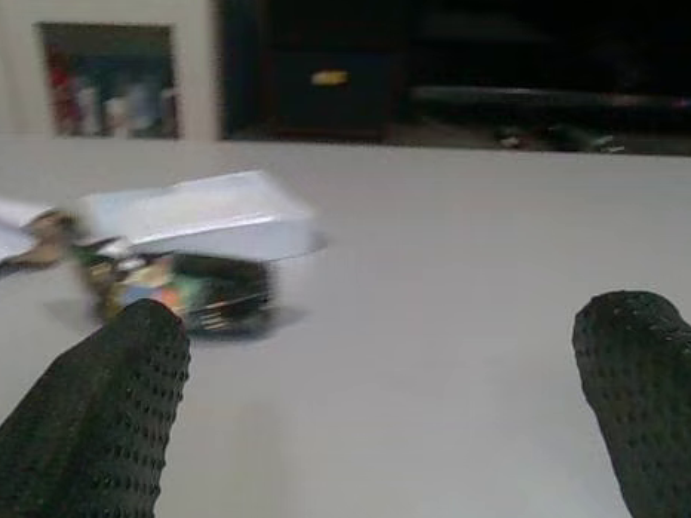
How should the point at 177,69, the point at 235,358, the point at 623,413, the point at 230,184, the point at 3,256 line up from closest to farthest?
1. the point at 623,413
2. the point at 235,358
3. the point at 3,256
4. the point at 230,184
5. the point at 177,69

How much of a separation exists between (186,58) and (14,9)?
1.003 feet

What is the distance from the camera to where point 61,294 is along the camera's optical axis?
0.385 m

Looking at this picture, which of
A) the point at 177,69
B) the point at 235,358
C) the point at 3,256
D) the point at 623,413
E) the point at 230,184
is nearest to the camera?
the point at 623,413

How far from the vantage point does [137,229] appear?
40.9 centimetres

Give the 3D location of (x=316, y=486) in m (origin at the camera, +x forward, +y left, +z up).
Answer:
(0.246, 0.012, -0.094)

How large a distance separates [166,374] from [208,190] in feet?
1.358

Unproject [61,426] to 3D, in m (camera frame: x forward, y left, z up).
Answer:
(0.064, 0.031, -0.018)

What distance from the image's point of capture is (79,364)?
7.4 cm

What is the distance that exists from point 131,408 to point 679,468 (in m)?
0.068

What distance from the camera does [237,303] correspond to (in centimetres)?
33.6

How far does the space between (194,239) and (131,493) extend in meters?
0.347

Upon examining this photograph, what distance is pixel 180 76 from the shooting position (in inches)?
44.22

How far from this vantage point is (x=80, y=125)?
1222mm

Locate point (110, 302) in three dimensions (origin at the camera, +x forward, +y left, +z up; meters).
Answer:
(0.339, 0.134, -0.024)

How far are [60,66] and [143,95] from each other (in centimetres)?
15.9

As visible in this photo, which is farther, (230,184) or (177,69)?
(177,69)

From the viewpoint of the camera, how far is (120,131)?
122.4 cm

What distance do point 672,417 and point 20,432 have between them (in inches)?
2.98

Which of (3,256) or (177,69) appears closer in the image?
(3,256)

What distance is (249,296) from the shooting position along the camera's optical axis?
13.25 inches

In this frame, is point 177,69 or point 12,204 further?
point 177,69

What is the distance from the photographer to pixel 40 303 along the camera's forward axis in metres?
0.374
